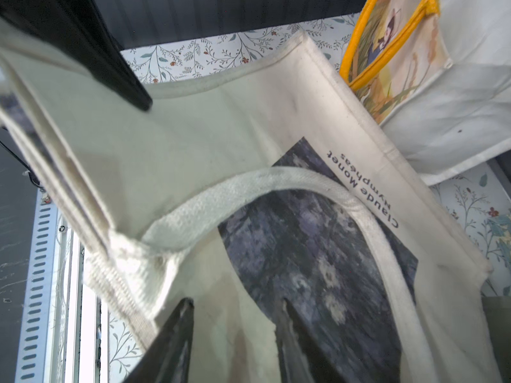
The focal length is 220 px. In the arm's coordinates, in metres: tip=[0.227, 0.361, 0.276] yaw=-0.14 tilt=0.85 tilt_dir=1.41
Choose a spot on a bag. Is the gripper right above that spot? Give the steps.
Bag: pixel (448, 78)
Spot straight below the gripper: (233, 289)
Offset right in the picture ≈ 0.191 m
Offset up in the picture ≈ 0.171 m
Picture right, in the arm's axes = (cos(yaw), sin(yaw)) = (cos(-0.14), sin(-0.14)) = (0.990, -0.140)
Picture up, in the arm's axes = (-sin(yaw), cos(yaw)) = (0.140, 0.990)
Move = offset right * picture right + offset up * picture up = 0.191 * (0.990, -0.140) + 0.171 * (0.140, 0.990) = (0.213, 0.143) m
New position = tip + move = (0.227, 0.361) + (0.213, 0.143) = (0.440, 0.504) m
Distance to move = sqrt(0.213^2 + 0.143^2) = 0.257 m
Lined up (within 0.02 m)? 0.257 >= 0.02, so no
